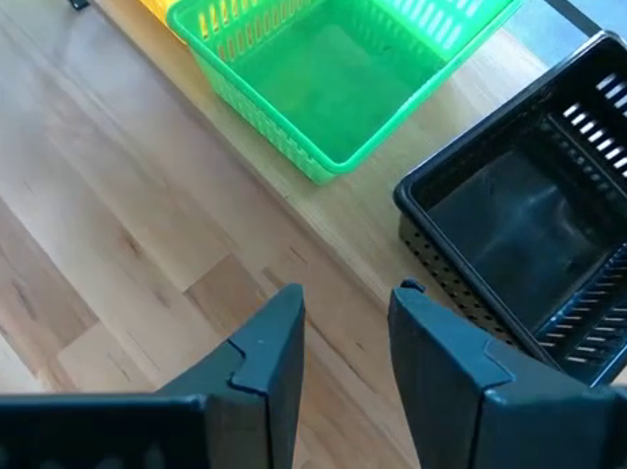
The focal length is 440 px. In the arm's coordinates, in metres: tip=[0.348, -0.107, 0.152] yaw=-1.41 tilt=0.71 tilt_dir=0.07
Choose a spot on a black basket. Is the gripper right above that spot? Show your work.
Black basket: at (566, 227)
Where the gripper would land: (304, 351)
Error right in the picture ≈ 0.156 m
Error up in the picture ≈ 0.073 m
Picture right, in the arm's axes = (cos(yaw), sin(yaw)) = (cos(-1.41), sin(-1.41)) = (0.160, -0.987)
Picture up, in the arm's axes = (-sin(yaw), cos(yaw)) = (0.987, 0.160)
Move = error right * picture right + error up * picture up = 0.156 * (0.160, -0.987) + 0.073 * (0.987, 0.160) = (0.097, -0.142) m
Goal = tip + move = (0.348, -0.107) + (0.097, -0.142) = (0.445, -0.249) m
Distance to move = sqrt(0.097^2 + (-0.142)^2) = 0.172 m
Lined up (within 0.02 m)? 0.172 >= 0.02, so no
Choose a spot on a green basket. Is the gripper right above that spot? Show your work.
Green basket: at (325, 54)
Where the gripper would land: (304, 351)
Error right in the picture ≈ 0.007 m
Error up in the picture ≈ 0.176 m
Picture right, in the arm's axes = (cos(yaw), sin(yaw)) = (cos(-1.41), sin(-1.41)) = (0.160, -0.987)
Picture up, in the arm's axes = (-sin(yaw), cos(yaw)) = (0.987, 0.160)
Move = error right * picture right + error up * picture up = 0.007 * (0.160, -0.987) + 0.176 * (0.987, 0.160) = (0.175, 0.021) m
Goal = tip + move = (0.348, -0.107) + (0.175, 0.021) = (0.523, -0.086) m
Distance to move = sqrt(0.175^2 + 0.021^2) = 0.176 m
Lined up (within 0.02 m)? 0.176 >= 0.02, so no
